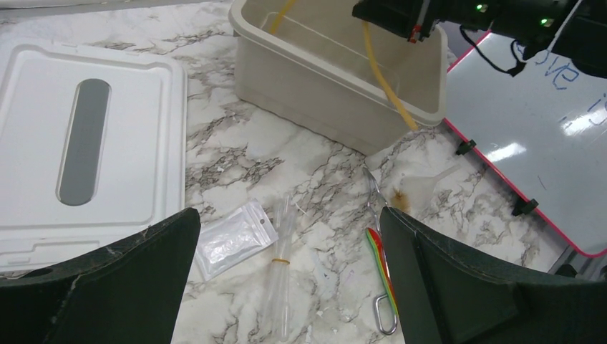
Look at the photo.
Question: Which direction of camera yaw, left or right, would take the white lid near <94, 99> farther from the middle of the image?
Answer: right

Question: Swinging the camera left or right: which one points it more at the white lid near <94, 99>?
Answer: left

